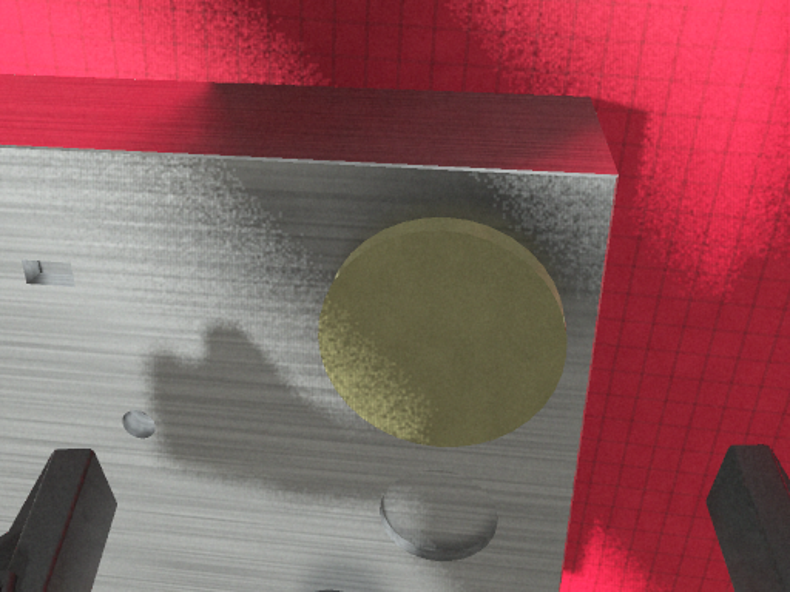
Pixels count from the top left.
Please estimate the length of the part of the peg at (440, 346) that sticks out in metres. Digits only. 0.007
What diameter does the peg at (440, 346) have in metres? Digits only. 0.050
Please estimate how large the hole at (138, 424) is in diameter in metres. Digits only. 0.008
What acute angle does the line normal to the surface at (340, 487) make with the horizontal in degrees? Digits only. 90
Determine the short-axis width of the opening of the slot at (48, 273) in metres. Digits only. 0.006
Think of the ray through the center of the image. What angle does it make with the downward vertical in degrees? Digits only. 28
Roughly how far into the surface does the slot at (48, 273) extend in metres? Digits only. 0.006
